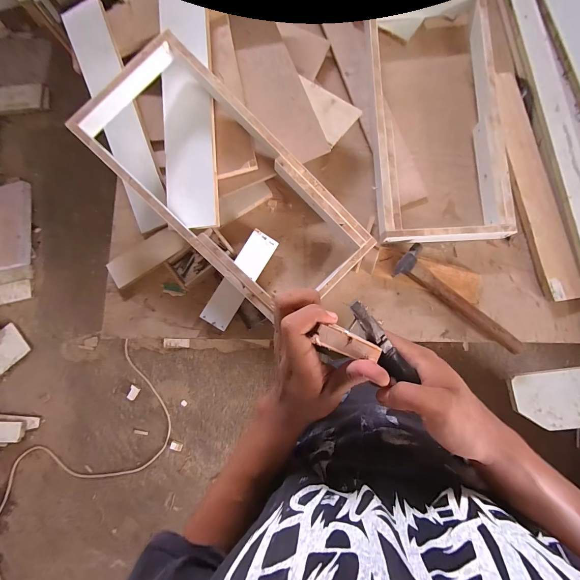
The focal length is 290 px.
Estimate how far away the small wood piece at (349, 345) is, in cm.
24.7
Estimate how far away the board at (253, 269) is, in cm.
66.6
